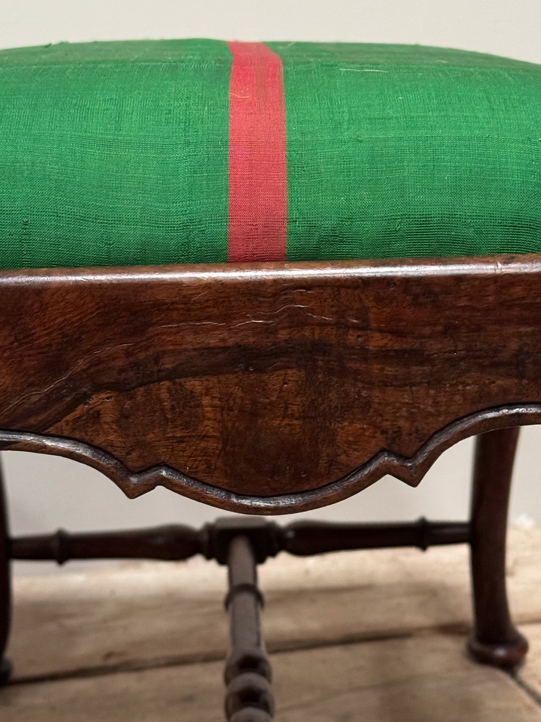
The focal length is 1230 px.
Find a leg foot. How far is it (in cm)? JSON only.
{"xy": [493, 552], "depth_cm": 132.7}
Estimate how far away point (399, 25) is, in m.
1.69
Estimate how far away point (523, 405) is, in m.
0.79
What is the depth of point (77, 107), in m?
0.78
